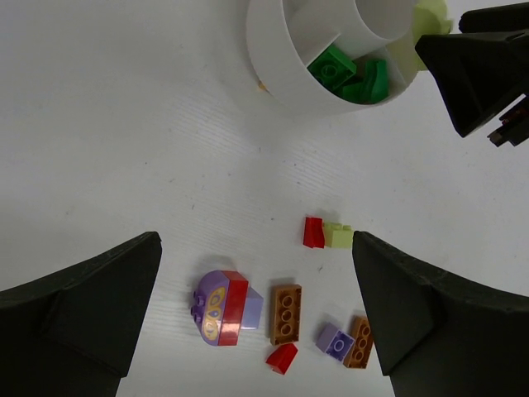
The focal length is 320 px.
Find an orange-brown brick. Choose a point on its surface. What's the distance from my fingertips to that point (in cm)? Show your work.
Where the fingertips would meet: at (254, 238), depth: about 14.9 cm
Orange-brown brick: at (285, 305), depth: about 35.2 cm
Ahead = object depth - fingertip depth = 35.2 - 14.9 = 20.3 cm
Right of the fingertips: about 2.6 cm
Down from the fingertips: about 9.5 cm
Total distance = sqrt(ahead^2 + right^2 + down^2) = sqrt(20.3^2 + 2.6^2 + 9.5^2) = 22.6 cm
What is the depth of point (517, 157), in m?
0.52
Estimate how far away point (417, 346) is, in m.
0.09
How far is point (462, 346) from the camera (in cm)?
6.6
